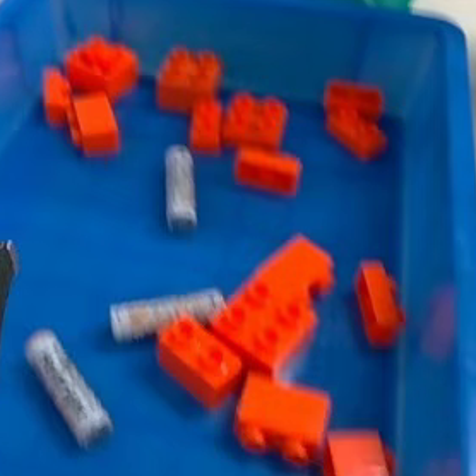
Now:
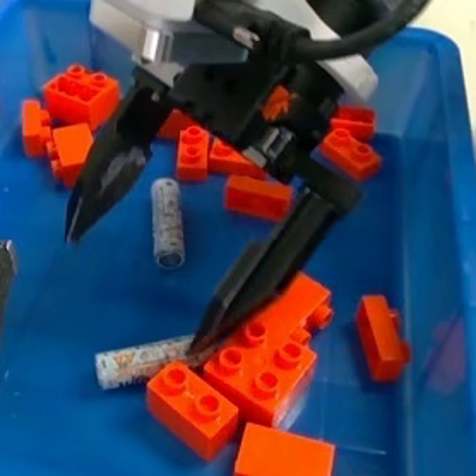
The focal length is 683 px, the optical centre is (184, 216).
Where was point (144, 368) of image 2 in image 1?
[156, 324]
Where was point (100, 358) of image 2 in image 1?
[115, 313]
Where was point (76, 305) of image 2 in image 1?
[92, 264]
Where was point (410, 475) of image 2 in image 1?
[399, 427]
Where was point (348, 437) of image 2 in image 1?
[343, 390]
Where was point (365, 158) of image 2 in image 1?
[371, 137]
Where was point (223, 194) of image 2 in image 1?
[234, 166]
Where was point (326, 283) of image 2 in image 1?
[328, 250]
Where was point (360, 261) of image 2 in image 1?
[362, 233]
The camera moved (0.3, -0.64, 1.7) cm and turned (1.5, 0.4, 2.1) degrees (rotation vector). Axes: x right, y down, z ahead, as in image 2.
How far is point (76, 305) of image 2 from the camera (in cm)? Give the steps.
In image 1: (92, 264)
Lens distortion: small
Corrected for the turn = (92, 264) rotated by (-1.5, -0.4, -2.1) degrees = (89, 285)
Shift in y = 285 - 305 = -20 px
Pixels from centre = 285 - 216 = 69 px
Depth = (focal length · move down - pixels from centre · move ahead) / shift = (683 · (-0.64) - 69 · 1.7) / (-20) = (-437.12 - 117.3) / (-20) = -554.42 / (-20) = 27.7 cm
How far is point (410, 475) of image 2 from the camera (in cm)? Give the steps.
In image 1: (399, 427)
Lens distortion: small
Corrected for the turn = (399, 427) rotated by (-1.5, -0.4, -2.1) degrees = (403, 438)
Shift in y = 438 - 475 = -37 px
Pixels from centre = 438 - 216 = 222 px
Depth = (focal length · move down - pixels from centre · move ahead) / shift = (683 · (-0.64) - 222 · 1.7) / (-37) = (-437.12 - 377.4) / (-37) = -814.52 / (-37) = 22.0 cm
